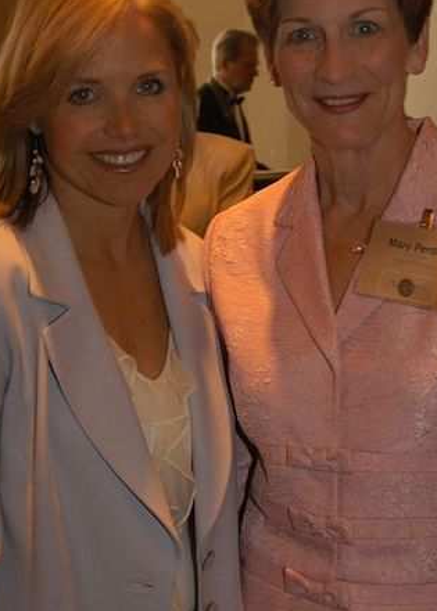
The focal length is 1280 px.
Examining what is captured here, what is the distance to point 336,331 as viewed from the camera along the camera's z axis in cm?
178

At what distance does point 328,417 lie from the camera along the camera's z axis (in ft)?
5.71

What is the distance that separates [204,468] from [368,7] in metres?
0.69

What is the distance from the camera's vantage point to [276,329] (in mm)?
1834

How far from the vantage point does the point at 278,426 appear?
1.78m

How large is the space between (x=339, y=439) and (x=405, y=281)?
24cm

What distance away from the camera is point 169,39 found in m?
1.83

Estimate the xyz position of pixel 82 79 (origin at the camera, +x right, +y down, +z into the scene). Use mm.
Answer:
(-182, -303, 1722)

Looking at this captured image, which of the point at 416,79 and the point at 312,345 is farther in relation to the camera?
the point at 416,79

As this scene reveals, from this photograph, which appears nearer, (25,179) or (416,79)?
(25,179)

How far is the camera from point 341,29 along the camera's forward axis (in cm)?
181

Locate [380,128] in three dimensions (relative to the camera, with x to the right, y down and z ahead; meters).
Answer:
(0.23, -0.26, 1.85)

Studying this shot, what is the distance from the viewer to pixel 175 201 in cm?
200

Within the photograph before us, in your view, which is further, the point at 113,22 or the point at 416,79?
the point at 416,79

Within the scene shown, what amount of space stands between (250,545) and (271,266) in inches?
16.2

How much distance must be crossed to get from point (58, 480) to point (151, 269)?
420 mm

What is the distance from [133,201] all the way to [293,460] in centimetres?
43

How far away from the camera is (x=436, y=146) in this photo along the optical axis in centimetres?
185

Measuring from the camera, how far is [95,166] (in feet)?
5.78

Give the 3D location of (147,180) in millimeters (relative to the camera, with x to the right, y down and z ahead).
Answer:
(-99, -175, 1802)

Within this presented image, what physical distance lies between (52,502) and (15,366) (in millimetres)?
178
